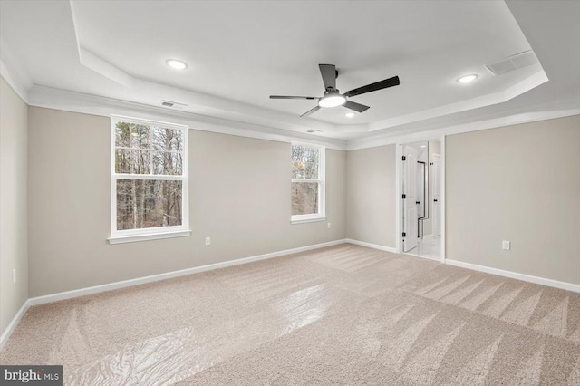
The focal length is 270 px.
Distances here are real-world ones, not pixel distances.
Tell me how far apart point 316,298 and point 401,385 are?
1465mm

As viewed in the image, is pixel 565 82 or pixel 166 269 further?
pixel 166 269

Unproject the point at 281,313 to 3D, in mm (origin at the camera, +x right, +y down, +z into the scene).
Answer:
(-89, 1242, 2814)

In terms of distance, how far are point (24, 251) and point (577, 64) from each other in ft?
18.4

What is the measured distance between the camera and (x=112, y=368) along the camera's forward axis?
194cm

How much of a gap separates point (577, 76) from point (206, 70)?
3.70 m

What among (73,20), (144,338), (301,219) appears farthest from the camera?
(301,219)

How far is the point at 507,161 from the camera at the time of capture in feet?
13.1

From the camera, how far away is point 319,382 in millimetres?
1804

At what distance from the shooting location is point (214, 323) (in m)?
2.62

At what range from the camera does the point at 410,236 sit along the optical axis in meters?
5.64

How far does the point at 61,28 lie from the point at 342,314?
10.9ft

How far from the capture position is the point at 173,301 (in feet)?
10.2

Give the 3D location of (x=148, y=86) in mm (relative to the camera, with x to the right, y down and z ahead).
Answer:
(-1657, -1244, 3180)

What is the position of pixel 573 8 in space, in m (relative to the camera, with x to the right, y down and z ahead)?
(1.69, -1.10, 1.62)

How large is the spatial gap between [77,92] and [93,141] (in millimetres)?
560

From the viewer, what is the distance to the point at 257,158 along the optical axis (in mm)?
4785

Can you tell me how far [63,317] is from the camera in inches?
106

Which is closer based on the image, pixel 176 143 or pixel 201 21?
pixel 201 21

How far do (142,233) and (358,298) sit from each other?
2.93 m

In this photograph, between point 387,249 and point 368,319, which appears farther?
point 387,249

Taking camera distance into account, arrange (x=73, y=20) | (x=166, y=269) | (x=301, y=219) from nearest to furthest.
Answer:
(x=73, y=20), (x=166, y=269), (x=301, y=219)

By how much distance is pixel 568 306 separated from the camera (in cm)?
295
